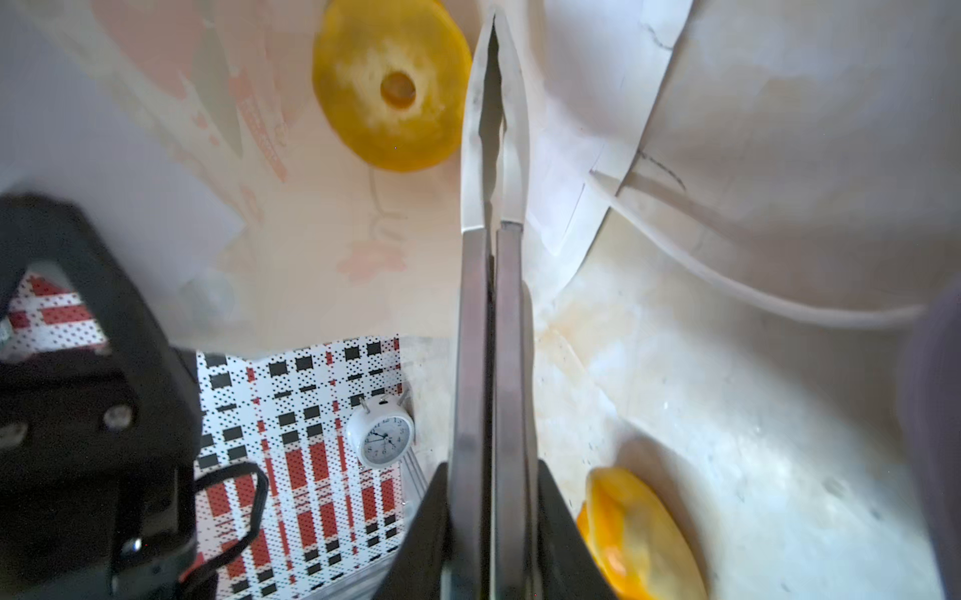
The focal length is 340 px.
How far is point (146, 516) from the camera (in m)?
0.114
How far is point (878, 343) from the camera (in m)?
0.074
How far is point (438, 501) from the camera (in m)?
0.076
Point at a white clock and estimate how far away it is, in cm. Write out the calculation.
Position in the image: (378, 423)
Edges: (362, 400), (396, 460)
Apparent span = sqrt((396 - 362)^2 + (460 - 400)^2) = 69 px
Actual span: about 9.7 cm
Depth = focal length * actual span / apparent span = 340 * 9.7 / 69 = 47.8 cm
